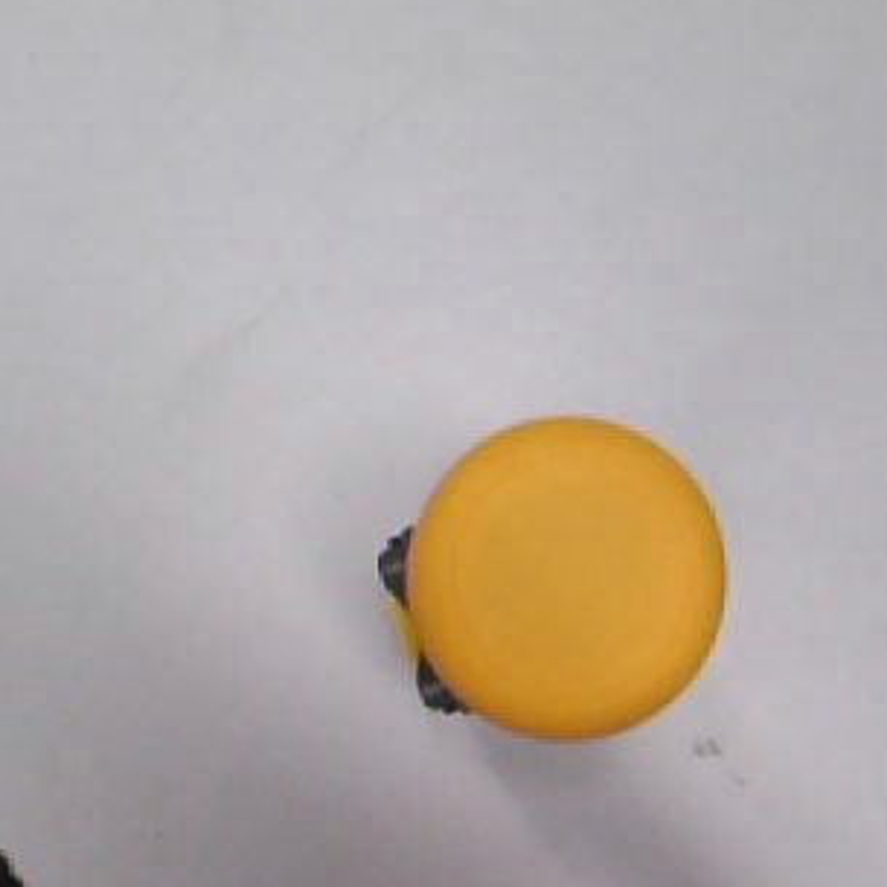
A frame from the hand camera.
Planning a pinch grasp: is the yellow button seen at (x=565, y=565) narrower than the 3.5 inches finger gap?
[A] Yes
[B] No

A

